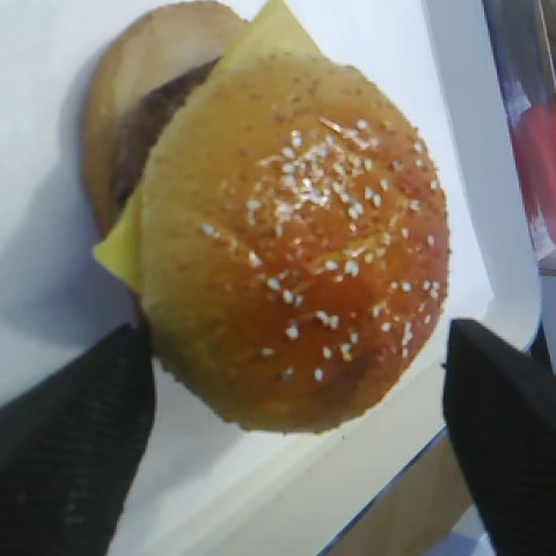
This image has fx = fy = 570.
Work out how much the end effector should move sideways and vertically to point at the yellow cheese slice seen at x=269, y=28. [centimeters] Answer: 0.7 left, 7.0 up
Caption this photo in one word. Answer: Cheeseburger
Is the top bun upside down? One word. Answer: No
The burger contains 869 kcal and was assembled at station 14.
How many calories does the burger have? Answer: The burger has 869 kcal.
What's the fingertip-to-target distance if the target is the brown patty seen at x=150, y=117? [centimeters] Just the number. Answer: 6.9
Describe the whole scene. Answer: A burger with a shiny, seeded top bun sits on a white surface with a raised edge, its layers shifted so that yellow cheese and a brown patty show. Two dark gripper fingers reach in from the lower corners. Part of a clear and red object is visible at the upper right.
